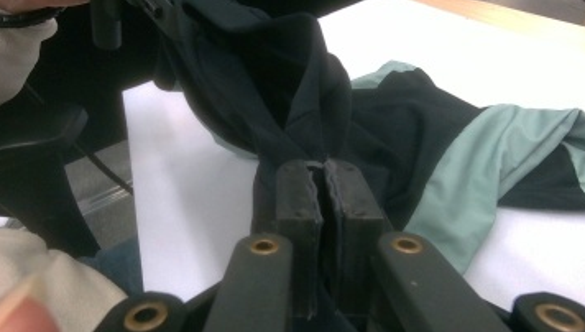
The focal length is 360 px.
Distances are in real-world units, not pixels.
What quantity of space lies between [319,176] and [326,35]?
1.659 ft

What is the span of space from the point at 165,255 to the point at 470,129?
27.9 cm

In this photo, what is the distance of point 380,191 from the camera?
0.899 ft

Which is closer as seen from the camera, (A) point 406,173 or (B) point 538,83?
(A) point 406,173

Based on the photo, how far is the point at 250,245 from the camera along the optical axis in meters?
0.070

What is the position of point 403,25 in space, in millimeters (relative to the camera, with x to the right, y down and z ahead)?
(167, -213, 541)

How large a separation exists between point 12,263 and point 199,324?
0.323 m

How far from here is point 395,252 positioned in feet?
0.222

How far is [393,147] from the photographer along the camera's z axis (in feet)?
0.995

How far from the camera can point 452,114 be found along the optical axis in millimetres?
322

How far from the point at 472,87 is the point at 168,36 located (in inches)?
12.45

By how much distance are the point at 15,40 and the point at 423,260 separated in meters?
0.396

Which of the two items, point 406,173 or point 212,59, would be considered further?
point 406,173

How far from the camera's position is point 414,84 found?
1.207 feet

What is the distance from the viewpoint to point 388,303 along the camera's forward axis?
0.216 ft

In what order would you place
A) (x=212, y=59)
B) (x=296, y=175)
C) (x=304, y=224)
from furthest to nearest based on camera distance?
(x=212, y=59) → (x=296, y=175) → (x=304, y=224)

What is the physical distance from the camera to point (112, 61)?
1224 mm

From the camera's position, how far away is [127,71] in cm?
126.4

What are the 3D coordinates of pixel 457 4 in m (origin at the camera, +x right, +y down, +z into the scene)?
(0.280, -0.275, 0.608)

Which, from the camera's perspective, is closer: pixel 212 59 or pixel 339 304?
pixel 339 304

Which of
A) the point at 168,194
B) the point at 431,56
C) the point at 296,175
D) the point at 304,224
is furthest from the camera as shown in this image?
the point at 431,56

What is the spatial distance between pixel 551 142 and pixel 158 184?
356mm

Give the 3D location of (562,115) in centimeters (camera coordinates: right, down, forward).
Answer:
(21.0, -3.9, 28.0)
